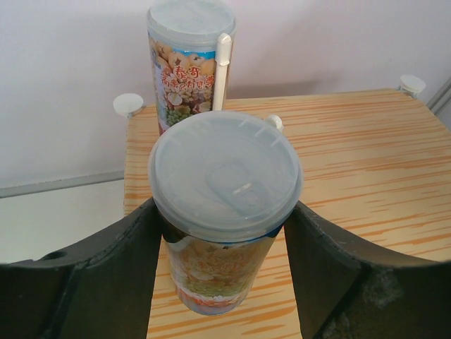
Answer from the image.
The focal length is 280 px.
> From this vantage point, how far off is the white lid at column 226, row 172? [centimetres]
About 11.2 centimetres
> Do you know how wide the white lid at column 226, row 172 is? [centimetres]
About 6.3 centimetres
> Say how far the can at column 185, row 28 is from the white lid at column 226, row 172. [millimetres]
About 124 millimetres
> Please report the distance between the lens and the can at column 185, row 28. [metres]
About 0.184 metres
